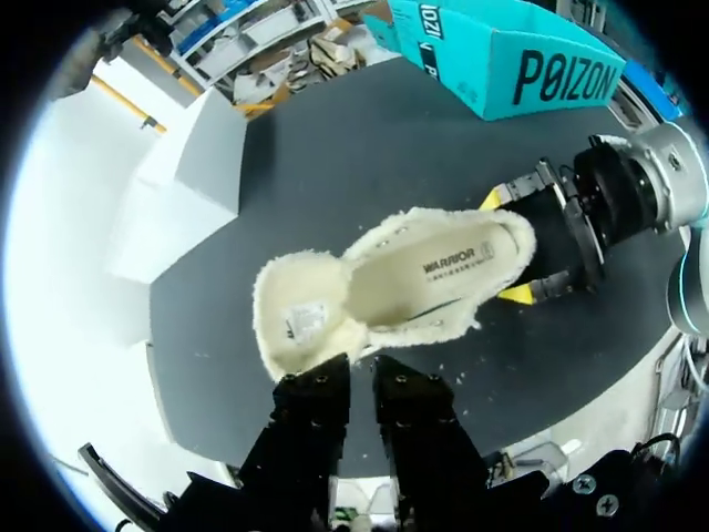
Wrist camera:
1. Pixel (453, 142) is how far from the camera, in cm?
approx. 26.0 centimeters
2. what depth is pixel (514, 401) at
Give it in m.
approx. 0.179 meters
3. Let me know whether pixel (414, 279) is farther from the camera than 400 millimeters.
no
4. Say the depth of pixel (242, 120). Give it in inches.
approx. 15.8 inches
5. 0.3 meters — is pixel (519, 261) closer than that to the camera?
yes
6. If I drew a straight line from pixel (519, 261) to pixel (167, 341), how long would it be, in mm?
approx. 601 millimeters
